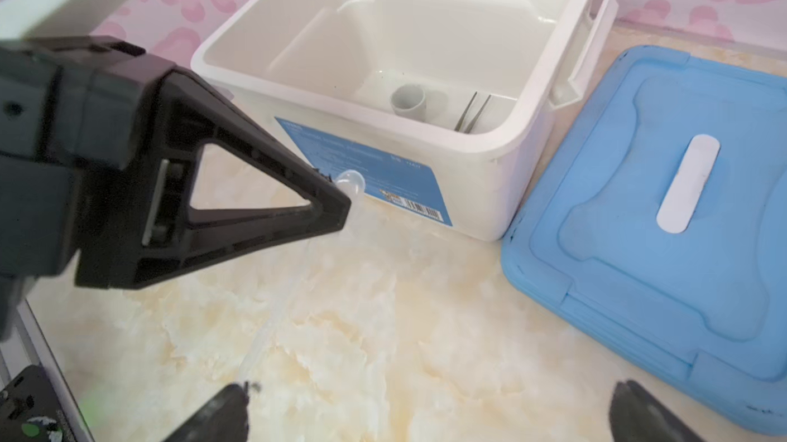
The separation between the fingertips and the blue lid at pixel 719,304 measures 30 centimetres.
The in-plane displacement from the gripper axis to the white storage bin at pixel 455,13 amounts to 4 centimetres to the right and 6 centimetres up.
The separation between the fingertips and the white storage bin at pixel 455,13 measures 41 centimetres.
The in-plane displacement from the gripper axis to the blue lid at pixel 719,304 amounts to 23 centimetres to the right and 12 centimetres down.
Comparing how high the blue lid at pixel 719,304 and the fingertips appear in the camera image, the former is higher.
